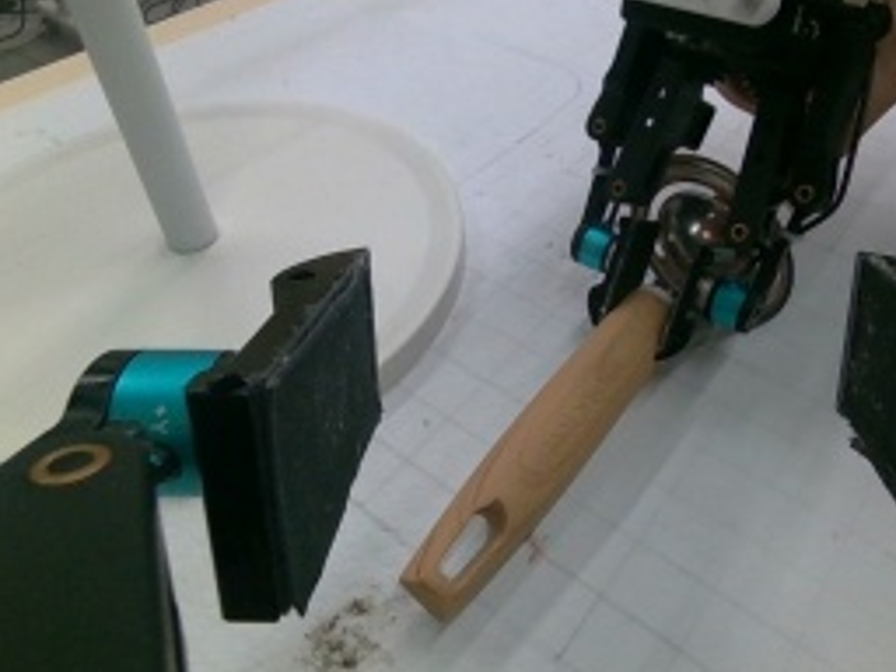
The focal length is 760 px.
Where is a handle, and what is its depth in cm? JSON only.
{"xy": [547, 439], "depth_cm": 20.8}
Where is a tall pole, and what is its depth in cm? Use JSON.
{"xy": [117, 71], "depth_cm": 23.7}
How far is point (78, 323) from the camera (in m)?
0.256
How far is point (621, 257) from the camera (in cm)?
25.2
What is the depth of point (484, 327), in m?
0.273
